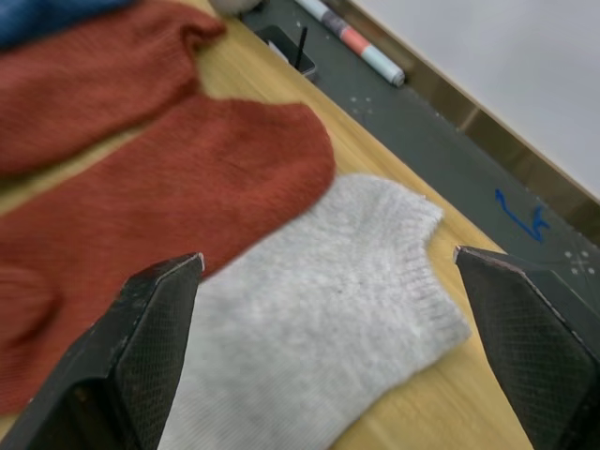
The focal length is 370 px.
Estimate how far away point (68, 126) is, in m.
0.178
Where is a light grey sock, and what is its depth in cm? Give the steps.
Position in the image: (323, 318)
Edge pixels: (242, 255), (363, 410)
Apparent size = √((363 − 242)² + (410 − 255)²) = 197 px
Real size ≈ 7.5 cm
Distance from the camera = focal length × real size ÷ apparent size = 370 × 7.5 ÷ 197 = 14.1 cm
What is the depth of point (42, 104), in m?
0.180
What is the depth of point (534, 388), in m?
0.070
